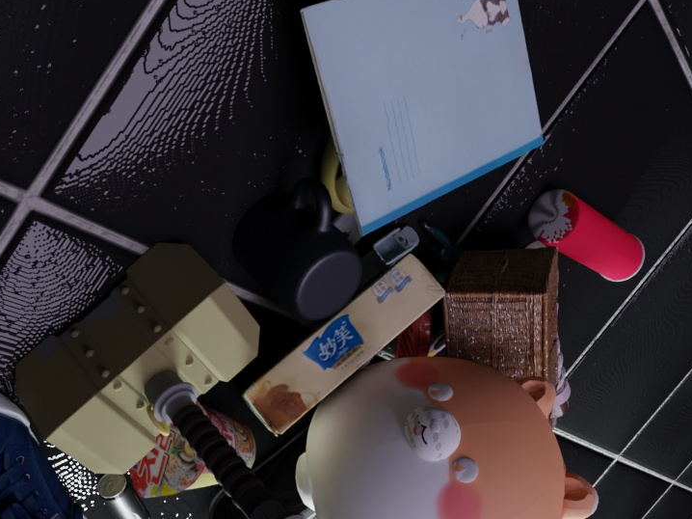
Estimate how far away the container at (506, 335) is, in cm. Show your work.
Edge pixels: (540, 248), (554, 425)
True size across the view ≈ 20.0 cm
Size in pixels = sqrt((554 - 540)^2 + (425 - 248)^2) = 178 px
Focal length ≈ 880 px
Distance = focal length * true size / size in pixels = 880 * 20.0 / 178 = 98.9 cm
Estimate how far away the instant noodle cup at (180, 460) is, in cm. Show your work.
Edge pixels: (133, 486), (250, 430)
True size across the view ≈ 12.9 cm
Size in pixels = sqrt((250 - 133)^2 + (486 - 430)^2) = 130 px
Distance = focal length * true size / size in pixels = 880 * 12.9 / 130 = 87.3 cm
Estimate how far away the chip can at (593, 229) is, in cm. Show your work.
Edge pixels: (533, 203), (637, 272)
True size across the view ≈ 16.1 cm
Size in pixels = sqrt((637 - 533)^2 + (272 - 203)^2) = 125 px
Distance = focal length * true size / size in pixels = 880 * 16.1 / 125 = 113.3 cm
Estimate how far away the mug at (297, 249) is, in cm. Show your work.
Edge pixels: (265, 196), (327, 319)
True size across the view ≈ 12.3 cm
Size in pixels = sqrt((327 - 265)^2 + (319 - 196)^2) = 138 px
Distance = focal length * true size / size in pixels = 880 * 12.3 / 138 = 78.4 cm
